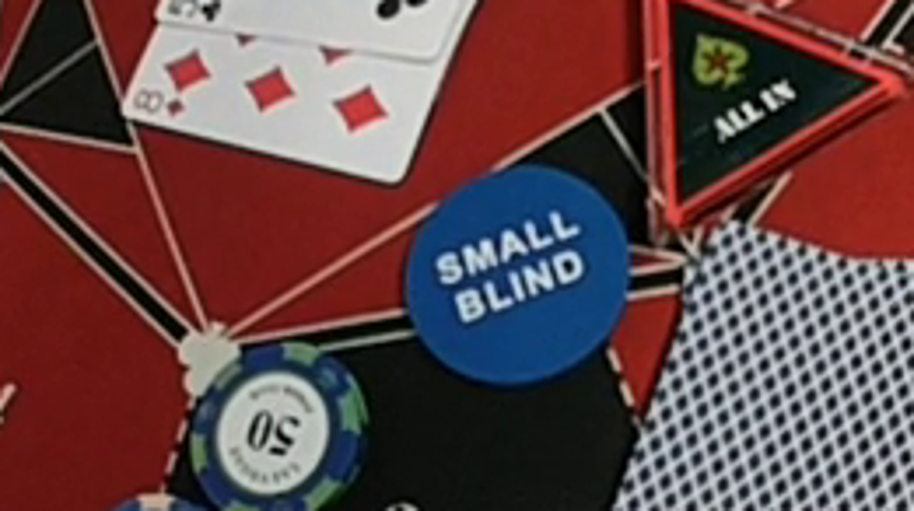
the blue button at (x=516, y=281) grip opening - 2 in.
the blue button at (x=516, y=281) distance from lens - 10 in.
